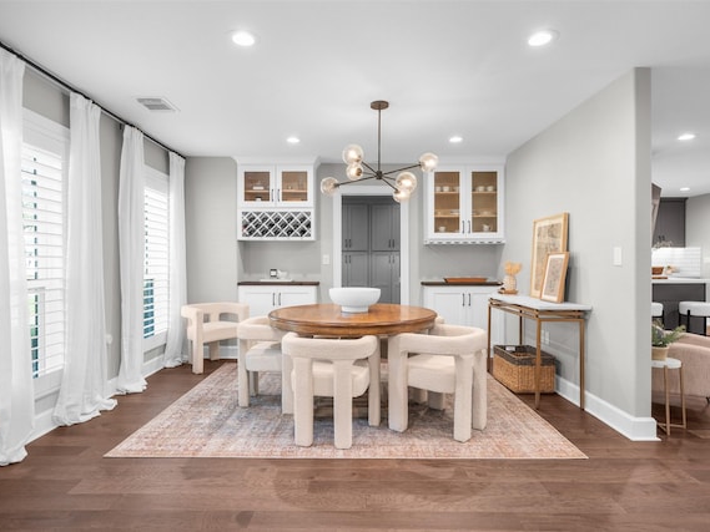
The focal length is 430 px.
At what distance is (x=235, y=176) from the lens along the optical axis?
5.39 m

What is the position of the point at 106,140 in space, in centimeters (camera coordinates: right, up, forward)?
(-218, 111, 379)

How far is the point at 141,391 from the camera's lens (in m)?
3.90

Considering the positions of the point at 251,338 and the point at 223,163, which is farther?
the point at 223,163

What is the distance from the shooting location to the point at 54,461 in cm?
251

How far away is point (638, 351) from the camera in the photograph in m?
2.93

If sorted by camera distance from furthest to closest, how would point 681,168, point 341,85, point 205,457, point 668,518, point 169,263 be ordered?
1. point 681,168
2. point 169,263
3. point 341,85
4. point 205,457
5. point 668,518

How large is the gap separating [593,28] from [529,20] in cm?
39

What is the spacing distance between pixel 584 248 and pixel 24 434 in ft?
13.7

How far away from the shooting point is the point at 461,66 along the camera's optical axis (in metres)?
2.89

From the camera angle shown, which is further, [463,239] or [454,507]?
[463,239]

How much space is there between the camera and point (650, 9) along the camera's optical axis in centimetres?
226

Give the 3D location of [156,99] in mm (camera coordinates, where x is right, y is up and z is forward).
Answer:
(-1581, 1331, 3441)

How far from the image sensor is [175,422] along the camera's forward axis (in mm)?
3121

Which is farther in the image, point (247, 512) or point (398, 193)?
point (398, 193)

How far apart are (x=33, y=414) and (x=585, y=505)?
3174mm

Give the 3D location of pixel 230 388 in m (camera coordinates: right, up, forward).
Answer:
(-1.16, -1.13, 4.01)

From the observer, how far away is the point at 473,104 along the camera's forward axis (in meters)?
3.59

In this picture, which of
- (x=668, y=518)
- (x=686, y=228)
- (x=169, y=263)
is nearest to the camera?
(x=668, y=518)

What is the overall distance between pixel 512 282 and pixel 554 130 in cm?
161

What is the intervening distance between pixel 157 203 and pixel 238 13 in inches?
121

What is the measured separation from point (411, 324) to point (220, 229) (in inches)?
131

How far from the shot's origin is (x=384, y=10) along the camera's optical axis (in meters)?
2.26
